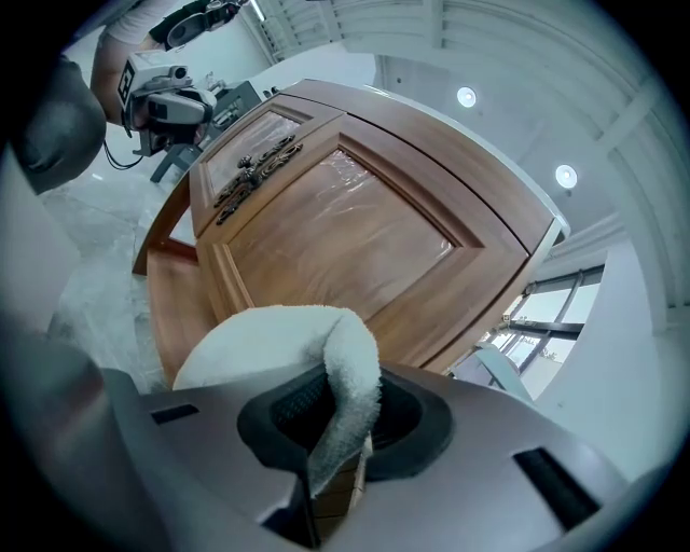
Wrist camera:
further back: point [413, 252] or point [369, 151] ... Point [369, 151]
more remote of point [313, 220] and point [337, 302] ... Point [313, 220]
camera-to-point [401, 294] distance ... 4.5 inches
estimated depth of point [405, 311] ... 4.4 inches
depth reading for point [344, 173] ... 6.0 inches
